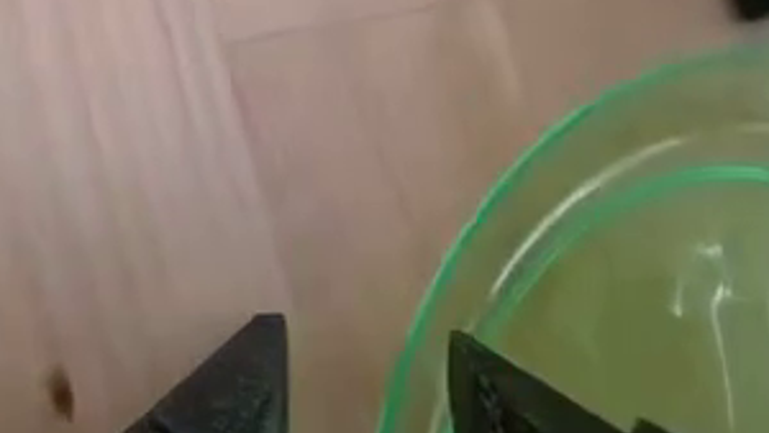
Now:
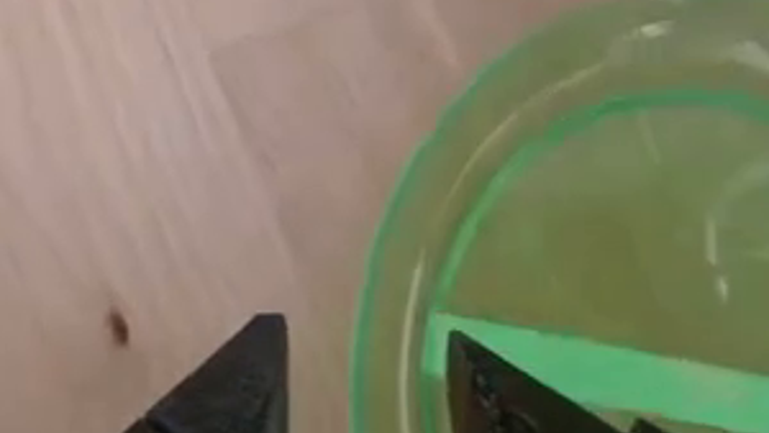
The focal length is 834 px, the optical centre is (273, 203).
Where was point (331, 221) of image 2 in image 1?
[350, 280]
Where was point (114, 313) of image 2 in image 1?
[56, 372]
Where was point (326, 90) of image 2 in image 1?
[362, 112]
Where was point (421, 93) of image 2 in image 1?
[474, 132]
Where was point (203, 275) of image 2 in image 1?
[181, 333]
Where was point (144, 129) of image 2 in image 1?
[127, 130]
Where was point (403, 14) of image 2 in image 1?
[463, 30]
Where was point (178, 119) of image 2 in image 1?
[172, 123]
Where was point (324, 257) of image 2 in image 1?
[335, 325]
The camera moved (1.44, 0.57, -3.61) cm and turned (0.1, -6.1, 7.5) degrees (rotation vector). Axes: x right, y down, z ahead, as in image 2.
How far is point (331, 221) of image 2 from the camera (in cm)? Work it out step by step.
Same point in image 1: (350, 280)
Lens distortion: small
With the camera's turn undone = (350, 280) rotated by (-0.1, 6.1, -7.5) degrees = (450, 266)
Shift in x = 450 - 331 = 119 px
Pixels from centre = 450 - 273 = 177 px
Depth = (focal length * move right - pixels from centre * move ahead) / shift = (834 * 1.44 - 177 * (-3.61)) / 119 = (1200.96 - (-638.97)) / 119 = 1839.93 / 119 = 15.5 cm
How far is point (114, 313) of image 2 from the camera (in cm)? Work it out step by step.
Same point in image 1: (56, 372)
Lens distortion: small
With the camera's turn undone = (56, 372) rotated by (-0.1, 6.1, -7.5) degrees = (172, 391)
Shift in y = 391 - 313 = 78 px
Pixels from centre = 391 - 203 = 188 px
Depth = (focal length * move down - pixels from centre * move ahead) / shift = (834 * 0.57 - 188 * (-3.61)) / 78 = (475.38 - (-678.68)) / 78 = 1154.06 / 78 = 14.8 cm
